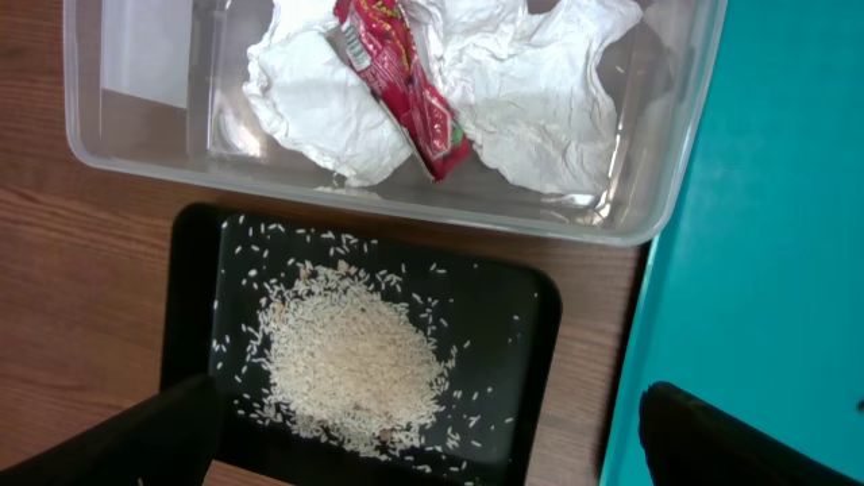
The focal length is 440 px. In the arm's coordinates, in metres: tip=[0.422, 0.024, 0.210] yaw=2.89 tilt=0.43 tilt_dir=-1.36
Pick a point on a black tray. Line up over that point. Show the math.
Black tray: at (496, 290)
Going straight down, the gripper lands at: (492, 270)
Offset right in the picture ≈ 0.003 m
Offset up in the picture ≈ -0.014 m
Picture right, in the arm's axes = (cos(yaw), sin(yaw)) = (cos(2.89), sin(2.89)) = (-0.969, 0.249)
Picture up, in the arm's axes = (-sin(yaw), cos(yaw)) = (-0.249, -0.969)
Move = offset right × picture right + offset up × picture up = 0.003 × (-0.969, 0.249) + (-0.014) × (-0.249, -0.969) = (0.001, 0.014) m
Target = tip + move = (0.422, 0.024) + (0.001, 0.014) = (0.423, 0.038) m
Distance to move = √(0.001² + 0.014²) = 0.014 m
Lined up to begin with (within 0.02 m)? 0.014 < 0.02, so yes
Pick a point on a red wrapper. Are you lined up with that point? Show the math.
Red wrapper: at (380, 41)
Going straight down, the gripper lands at: (492, 270)
Offset right in the picture ≈ -0.070 m
Offset up in the picture ≈ 0.144 m
Picture right, in the arm's axes = (cos(yaw), sin(yaw)) = (cos(2.89), sin(2.89)) = (-0.969, 0.249)
Picture up, in the arm's axes = (-sin(yaw), cos(yaw)) = (-0.249, -0.969)
Move = offset right × picture right + offset up × picture up = -0.070 × (-0.969, 0.249) + 0.144 × (-0.249, -0.969) = (0.032, -0.157) m
Target = tip + move = (0.422, 0.024) + (0.032, -0.157) = (0.454, -0.133) m
Distance to move = √(0.032² + (-0.157)²) = 0.160 m
Lined up (within 0.02 m)? 0.160 ≥ 0.02, so no
